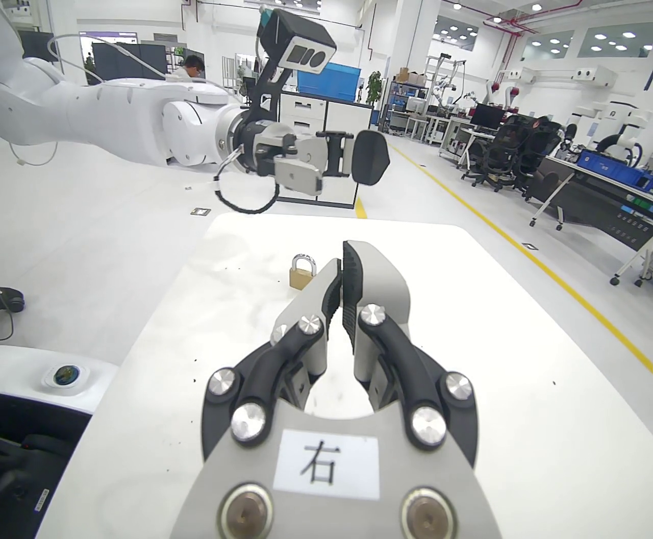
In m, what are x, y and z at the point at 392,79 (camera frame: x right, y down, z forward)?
(1.218, -3.543, 4.823)

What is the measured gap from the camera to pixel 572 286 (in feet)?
5.620

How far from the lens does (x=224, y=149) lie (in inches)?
10.90

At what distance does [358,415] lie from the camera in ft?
0.751

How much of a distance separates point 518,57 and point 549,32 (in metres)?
0.728

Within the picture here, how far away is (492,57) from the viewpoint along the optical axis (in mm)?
5359

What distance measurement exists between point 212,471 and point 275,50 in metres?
0.281

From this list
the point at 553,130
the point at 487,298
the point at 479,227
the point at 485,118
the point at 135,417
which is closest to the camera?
the point at 135,417

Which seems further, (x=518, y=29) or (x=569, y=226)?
(x=518, y=29)

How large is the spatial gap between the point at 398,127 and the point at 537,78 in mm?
3103

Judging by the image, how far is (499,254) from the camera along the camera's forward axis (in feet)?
6.540

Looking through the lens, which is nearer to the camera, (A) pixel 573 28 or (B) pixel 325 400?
(B) pixel 325 400

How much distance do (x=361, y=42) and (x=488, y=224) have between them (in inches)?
211.74

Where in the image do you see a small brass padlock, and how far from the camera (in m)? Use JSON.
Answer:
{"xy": [303, 273], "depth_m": 0.366}

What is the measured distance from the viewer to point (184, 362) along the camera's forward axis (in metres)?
0.256

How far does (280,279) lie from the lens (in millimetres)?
388

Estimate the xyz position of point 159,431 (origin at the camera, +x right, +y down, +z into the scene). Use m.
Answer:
(-0.153, 0.157, 0.199)

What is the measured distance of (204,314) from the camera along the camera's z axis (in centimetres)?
31.5
